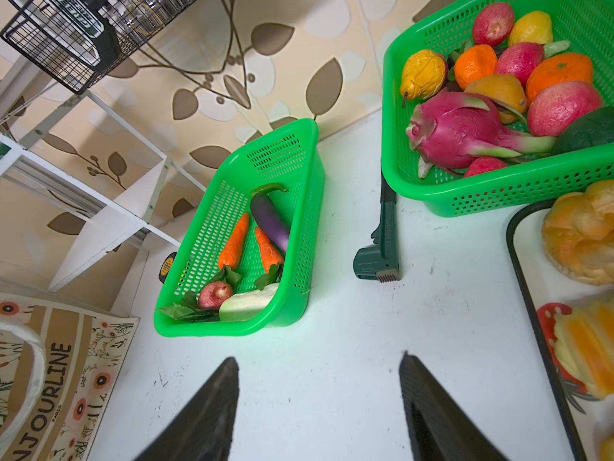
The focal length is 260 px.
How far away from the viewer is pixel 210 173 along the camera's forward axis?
0.72 m

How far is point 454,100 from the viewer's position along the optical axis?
28.9 cm

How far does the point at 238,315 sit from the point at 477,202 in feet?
1.11

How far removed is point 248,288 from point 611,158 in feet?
1.52

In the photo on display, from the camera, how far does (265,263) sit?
42.0 centimetres

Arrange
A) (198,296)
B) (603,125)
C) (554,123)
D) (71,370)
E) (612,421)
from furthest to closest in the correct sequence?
(71,370) → (198,296) → (554,123) → (603,125) → (612,421)

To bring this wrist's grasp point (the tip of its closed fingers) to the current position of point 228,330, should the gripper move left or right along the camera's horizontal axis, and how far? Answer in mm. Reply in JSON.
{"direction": "left", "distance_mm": 95}

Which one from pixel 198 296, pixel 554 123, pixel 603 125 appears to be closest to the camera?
pixel 603 125

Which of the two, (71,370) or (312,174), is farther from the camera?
(71,370)

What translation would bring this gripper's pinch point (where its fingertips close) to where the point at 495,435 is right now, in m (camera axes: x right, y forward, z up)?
(0.156, 0.118, -0.114)

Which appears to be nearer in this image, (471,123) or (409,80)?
(471,123)

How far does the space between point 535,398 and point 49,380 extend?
689mm

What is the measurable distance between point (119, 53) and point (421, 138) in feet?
1.42

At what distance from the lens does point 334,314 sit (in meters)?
0.35

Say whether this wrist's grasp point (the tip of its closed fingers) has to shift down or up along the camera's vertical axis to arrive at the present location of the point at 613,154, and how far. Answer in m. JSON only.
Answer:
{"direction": "up", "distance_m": 0.103}

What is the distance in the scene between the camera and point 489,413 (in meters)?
0.22

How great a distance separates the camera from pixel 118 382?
0.55 m

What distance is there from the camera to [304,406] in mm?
315

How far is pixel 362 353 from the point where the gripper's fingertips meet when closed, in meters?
0.24

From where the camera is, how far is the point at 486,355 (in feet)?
0.80

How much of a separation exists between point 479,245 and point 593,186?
0.11m

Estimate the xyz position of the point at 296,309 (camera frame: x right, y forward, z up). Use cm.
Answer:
(-1.2, 35.4, -10.0)

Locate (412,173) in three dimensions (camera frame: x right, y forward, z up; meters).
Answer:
(0.145, 0.344, 0.073)

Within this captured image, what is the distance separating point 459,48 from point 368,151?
0.696ft

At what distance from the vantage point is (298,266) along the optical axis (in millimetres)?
355

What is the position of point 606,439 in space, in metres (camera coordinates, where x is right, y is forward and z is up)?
(0.209, 0.171, -0.137)

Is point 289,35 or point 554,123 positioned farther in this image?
point 289,35
